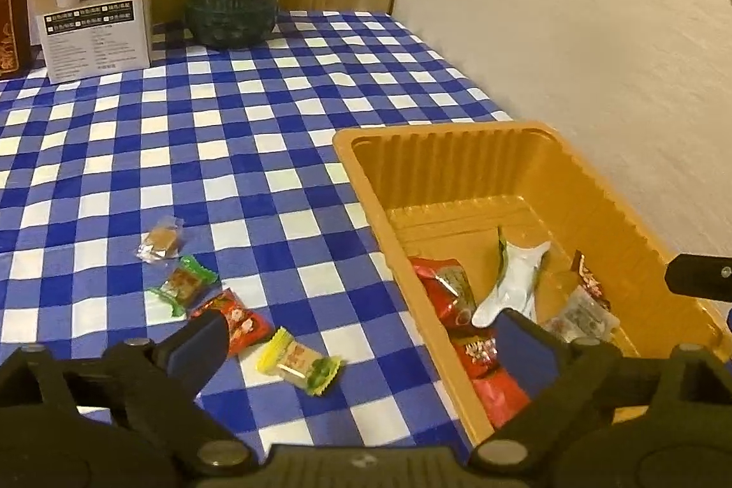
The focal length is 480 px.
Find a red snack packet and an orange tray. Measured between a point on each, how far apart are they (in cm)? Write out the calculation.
Red snack packet: at (246, 328), depth ≈ 27.8 cm
Orange tray: at (437, 190), depth ≈ 40.5 cm
Difference across the image ≈ 16.1 cm
Depth difference = 40.5 − 27.8 = 12.7 cm
Total distance = √(difference across the image² + depth difference²) = √(16.1² + 12.7²) = 20.5 cm
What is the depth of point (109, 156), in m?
0.40
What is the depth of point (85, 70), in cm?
49.4
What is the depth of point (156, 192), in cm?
37.4
